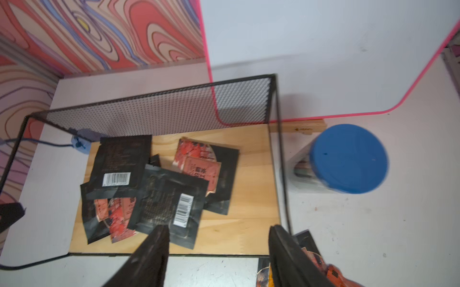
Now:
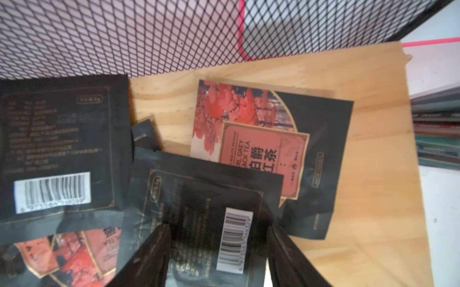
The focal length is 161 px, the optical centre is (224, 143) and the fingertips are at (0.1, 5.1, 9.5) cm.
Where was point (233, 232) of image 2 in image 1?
[183, 205]
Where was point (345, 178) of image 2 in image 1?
[239, 184]
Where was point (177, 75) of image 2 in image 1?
[172, 135]
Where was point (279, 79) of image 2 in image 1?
[212, 139]
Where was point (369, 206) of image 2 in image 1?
[249, 199]
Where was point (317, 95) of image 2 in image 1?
[226, 146]
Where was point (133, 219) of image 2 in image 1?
[141, 196]
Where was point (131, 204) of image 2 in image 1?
[141, 188]
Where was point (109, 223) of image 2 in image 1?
[133, 194]
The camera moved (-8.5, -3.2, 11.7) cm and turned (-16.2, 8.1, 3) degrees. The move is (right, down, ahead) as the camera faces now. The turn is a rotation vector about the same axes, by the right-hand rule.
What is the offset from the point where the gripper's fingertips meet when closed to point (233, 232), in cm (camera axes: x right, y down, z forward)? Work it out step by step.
In image 1: (183, 205)
Lens distortion: small
Without the rotation = (183, 205) rotated by (16.2, -8.1, -3) degrees = (163, 161)
Parallax in y = 161 − 232 = -71 px
Pixels from centre = 161 − 143 = 18 px
Depth = (focal length × move down − pixels from centre × move ahead) / parallax = (161 × (-3.2) − 18 × 11.7) / (-71) = (-515.2 − 210.6) / (-71) = -725.8 / (-71) = 10.2 cm
Right of the camera ≈ 0.6 cm
Down from the camera ≈ 5.3 cm
Offset = (right, down, depth) − fingertips = (0.6, 5.3, 10.2) − (0.1, 5.1, 9.5) = (0.5, 0.2, 0.7) cm
Between the fingers? maybe
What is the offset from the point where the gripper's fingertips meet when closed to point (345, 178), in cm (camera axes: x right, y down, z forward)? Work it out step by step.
In image 1: (239, 184)
Lens distortion: small
Without the rotation = (239, 184) rotated by (16.2, -8.1, -3) degrees = (217, 137)
Parallax in x = 217 − 345 = -128 px
Pixels from centre = 217 − 224 = -7 px
Depth = (focal length × move right − pixels from centre × move ahead) / parallax = (161 × (-8.5) − (-7) × 11.7) / (-128) = (-1368.5 − (-81.9)) / (-128) = -1286.6 / (-128) = 10.1 cm
Right of the camera = (x − centre x) × depth / focal length = (345 − 224) × 10.1 / 161 = 7.6 cm
Down from the camera = (y − centre y) × depth / focal length = (178 − 143) × 10.1 / 161 = 2.2 cm
Offset = (right, down, depth) − fingertips = (7.6, 2.2, 10.1) − (0.1, 5.1, 9.5) = (7.5, -2.9, 0.6) cm
Between the fingers? no
